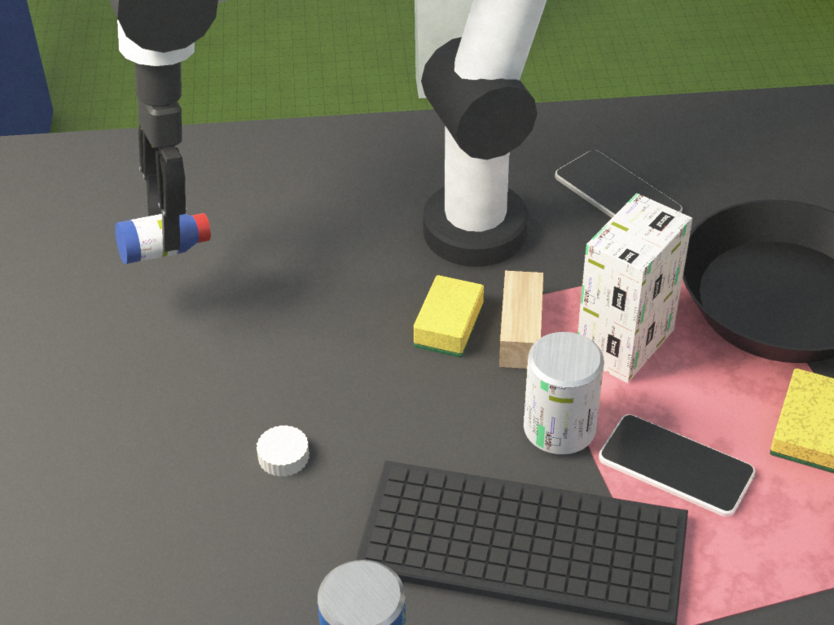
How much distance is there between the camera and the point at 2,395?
150.1 centimetres

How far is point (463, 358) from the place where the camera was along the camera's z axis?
5.020 ft

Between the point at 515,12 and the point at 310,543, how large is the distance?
22.29 inches

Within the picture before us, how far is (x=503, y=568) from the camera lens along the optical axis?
1316 mm

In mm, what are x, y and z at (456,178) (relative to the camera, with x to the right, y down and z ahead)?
(44, -149, 1576)

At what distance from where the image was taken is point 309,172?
69.09 inches

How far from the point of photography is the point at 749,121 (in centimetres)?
181.6

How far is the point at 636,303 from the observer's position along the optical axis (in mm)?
1415

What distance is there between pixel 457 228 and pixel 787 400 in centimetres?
42.3

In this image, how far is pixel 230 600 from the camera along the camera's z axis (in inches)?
51.87

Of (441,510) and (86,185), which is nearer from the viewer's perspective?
(441,510)

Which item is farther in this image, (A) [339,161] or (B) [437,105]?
(A) [339,161]

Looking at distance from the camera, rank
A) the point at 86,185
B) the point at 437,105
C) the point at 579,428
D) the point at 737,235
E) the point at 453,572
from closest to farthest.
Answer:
the point at 453,572, the point at 579,428, the point at 437,105, the point at 737,235, the point at 86,185

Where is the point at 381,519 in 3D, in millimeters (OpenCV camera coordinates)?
(-34, 199, 1357)

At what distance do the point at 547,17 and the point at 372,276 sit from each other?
1680mm

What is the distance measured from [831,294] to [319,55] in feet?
5.590

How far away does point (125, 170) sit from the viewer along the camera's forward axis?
1761 millimetres
